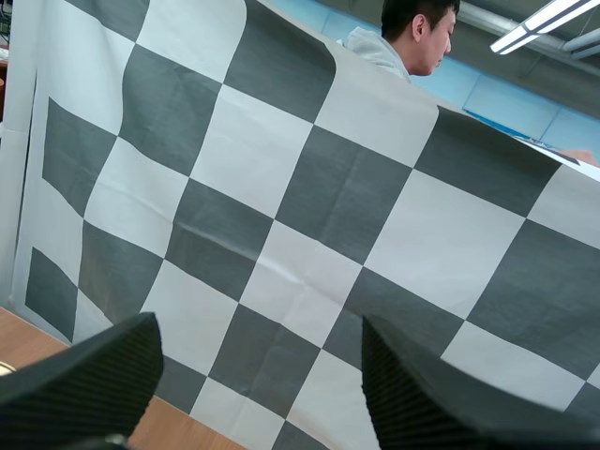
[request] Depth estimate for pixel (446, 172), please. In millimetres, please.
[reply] It's about 488 millimetres away.
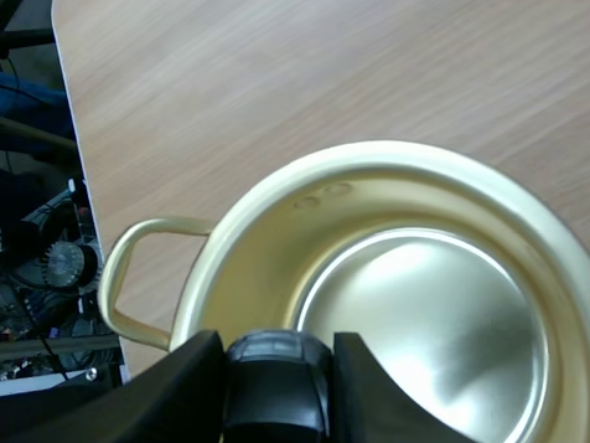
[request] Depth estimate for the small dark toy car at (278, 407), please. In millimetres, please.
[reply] It's about 102 millimetres away.
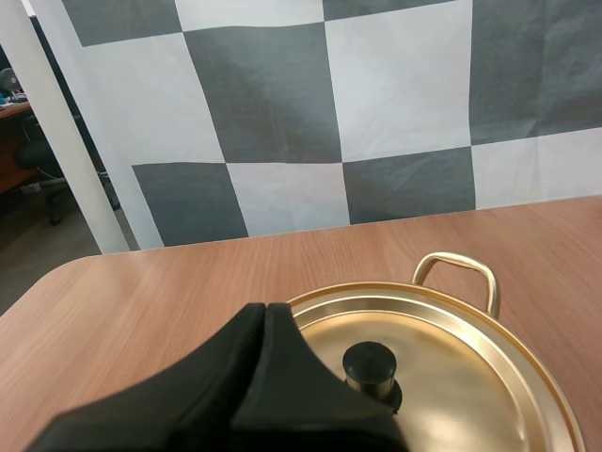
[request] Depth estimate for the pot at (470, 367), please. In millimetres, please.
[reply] It's about 194 millimetres away.
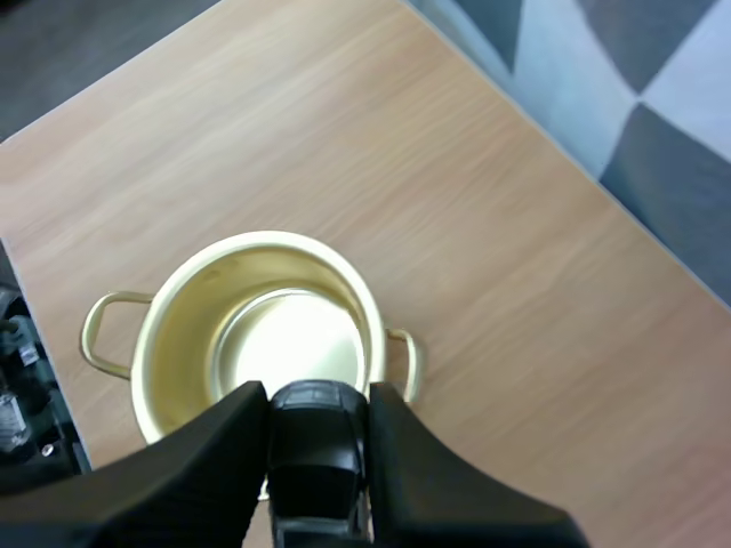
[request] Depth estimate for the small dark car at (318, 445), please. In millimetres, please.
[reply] It's about 101 millimetres away.
